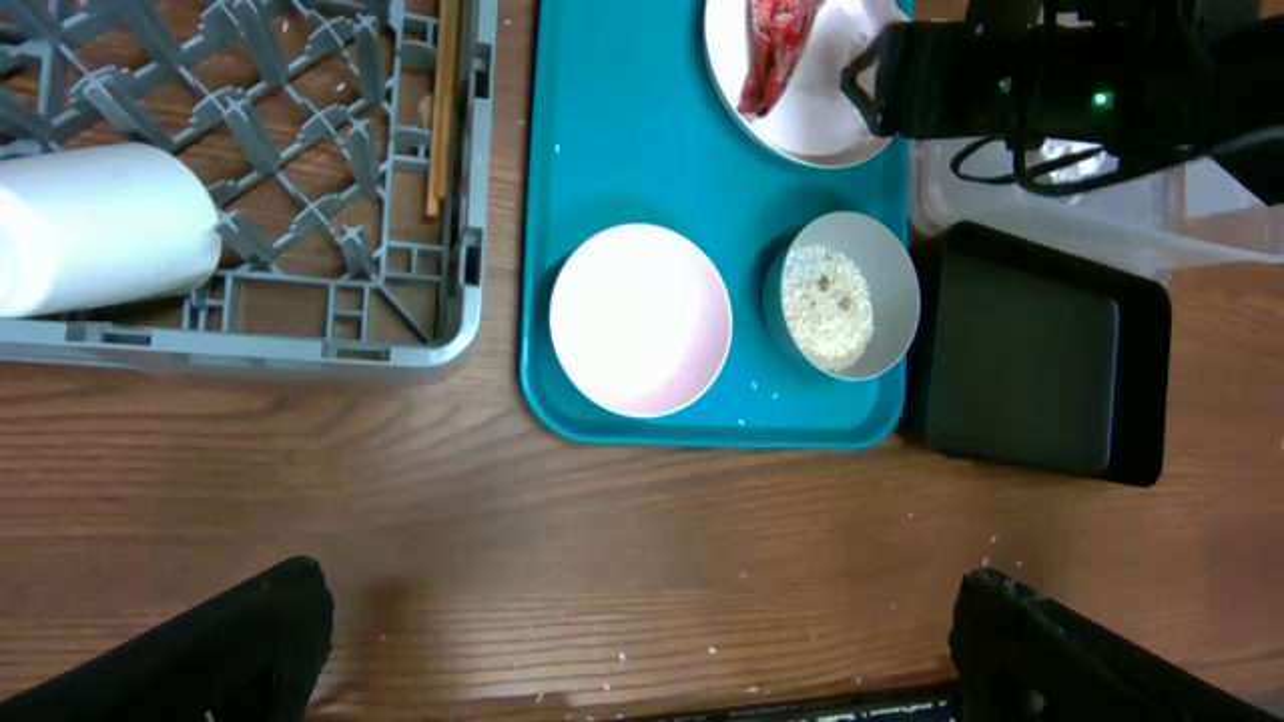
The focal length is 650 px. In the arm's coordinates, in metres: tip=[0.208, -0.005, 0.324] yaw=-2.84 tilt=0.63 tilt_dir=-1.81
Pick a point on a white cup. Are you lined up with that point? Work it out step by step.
White cup: pixel (101, 229)
Going straight down, the gripper lands at: (453, 449)
Gap right in the image ≈ -0.153 m
Gap up in the image ≈ 0.099 m
Image right, in the arm's axes = (cos(yaw), sin(yaw)) = (cos(-2.84), sin(-2.84)) = (-0.955, -0.297)
Image up, in the arm's axes = (-sin(yaw), cos(yaw)) = (0.297, -0.955)
Move = gap right × image right + gap up × image up = -0.153 × (-0.955, -0.297) + 0.099 × (0.297, -0.955) = (0.176, -0.049) m
Goal = tip + move = (0.208, -0.005) + (0.176, -0.049) = (0.384, -0.054) m
Length of the move = √(0.176² + (-0.049)²) = 0.183 m
Lined up (within 0.02 m)? 0.183 ≥ 0.02, so no
